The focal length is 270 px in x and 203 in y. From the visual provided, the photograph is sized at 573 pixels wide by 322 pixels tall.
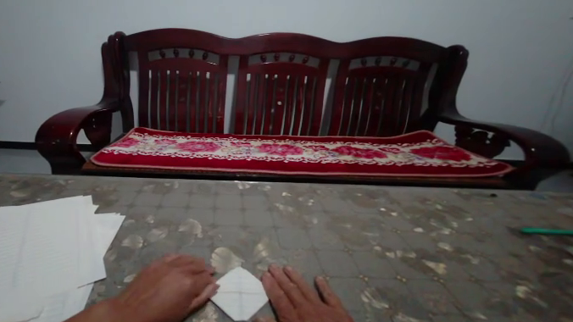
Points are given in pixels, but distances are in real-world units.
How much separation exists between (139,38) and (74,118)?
0.655 metres

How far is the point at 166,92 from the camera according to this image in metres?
1.228

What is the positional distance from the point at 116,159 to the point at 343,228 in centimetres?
81.3

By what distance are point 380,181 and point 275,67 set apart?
0.838 m

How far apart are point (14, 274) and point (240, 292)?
32.2 centimetres

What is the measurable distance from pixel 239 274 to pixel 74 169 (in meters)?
0.778

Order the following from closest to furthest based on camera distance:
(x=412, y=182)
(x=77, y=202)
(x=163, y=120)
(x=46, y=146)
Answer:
(x=77, y=202), (x=46, y=146), (x=412, y=182), (x=163, y=120)

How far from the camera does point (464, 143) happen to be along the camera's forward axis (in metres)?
1.496

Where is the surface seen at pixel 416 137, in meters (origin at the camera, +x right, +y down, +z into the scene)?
(0.665, -0.174, 1.601)

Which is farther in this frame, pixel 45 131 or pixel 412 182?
pixel 412 182

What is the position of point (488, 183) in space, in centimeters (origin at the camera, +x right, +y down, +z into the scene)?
(69.3, 9.8, 115.2)

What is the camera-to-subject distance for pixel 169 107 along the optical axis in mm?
1257

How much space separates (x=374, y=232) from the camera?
565 millimetres

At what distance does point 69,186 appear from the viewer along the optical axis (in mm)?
526

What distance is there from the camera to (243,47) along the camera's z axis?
1196 mm

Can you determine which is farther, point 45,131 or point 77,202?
point 45,131

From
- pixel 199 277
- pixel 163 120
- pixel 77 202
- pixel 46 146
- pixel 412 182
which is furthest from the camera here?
pixel 163 120

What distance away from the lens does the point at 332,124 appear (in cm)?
150.8

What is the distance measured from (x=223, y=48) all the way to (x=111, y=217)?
1.111 m

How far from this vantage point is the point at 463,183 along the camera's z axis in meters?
1.120

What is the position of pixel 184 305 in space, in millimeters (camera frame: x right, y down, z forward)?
(-116, 217, 301)

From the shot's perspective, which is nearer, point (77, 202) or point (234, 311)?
point (234, 311)

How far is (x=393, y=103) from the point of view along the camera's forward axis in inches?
60.74
